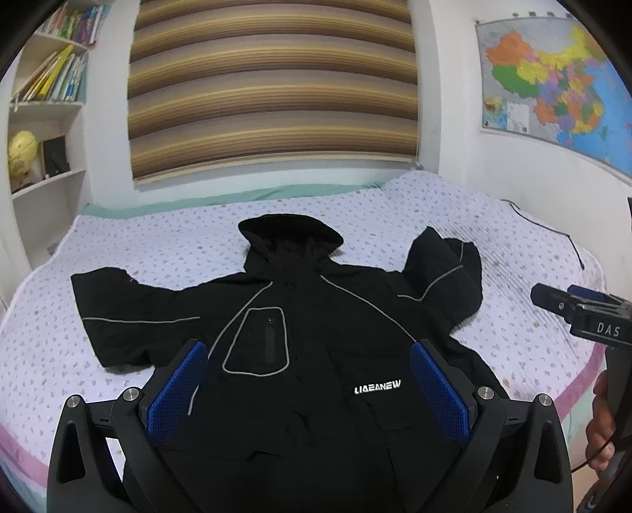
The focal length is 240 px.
Query: how far behind point (388, 431), depth-wise, is point (481, 105) in centimetres? No need to be exact.
Result: 59 cm, approximately.
Query: How much more distant from the viewpoint is point (473, 98) than point (451, 327) in centimetres? No need to be exact.
Result: Point (473, 98) is farther by 46 cm.
Query: Looking at this photo, is point (285, 76) or point (515, 349) farther from where the picture was taken?
Result: Point (285, 76).
